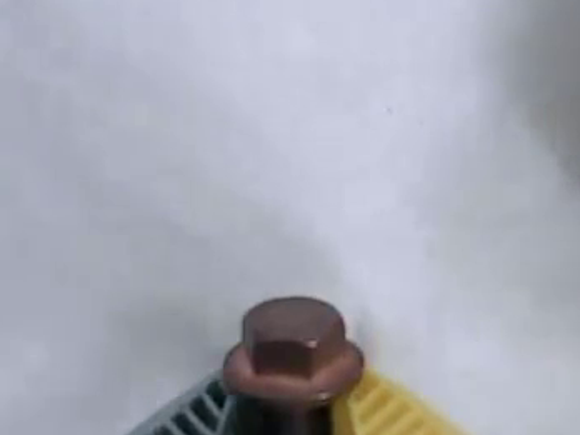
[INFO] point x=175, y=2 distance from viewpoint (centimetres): 14.3
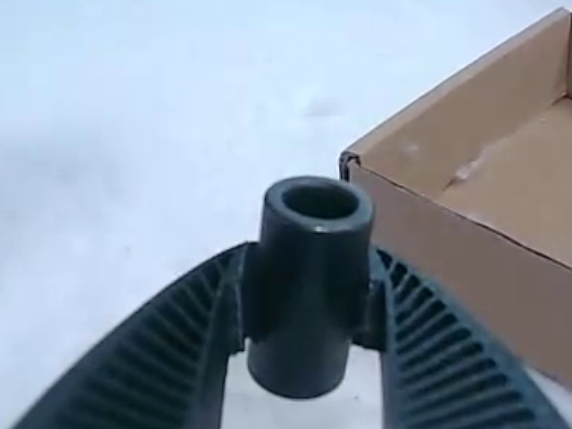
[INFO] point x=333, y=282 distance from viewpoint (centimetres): 11.7
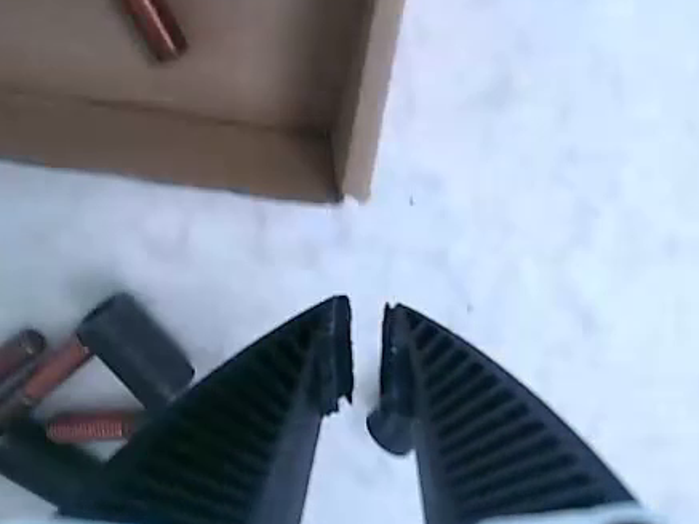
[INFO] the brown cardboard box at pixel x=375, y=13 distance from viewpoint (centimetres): 13.6
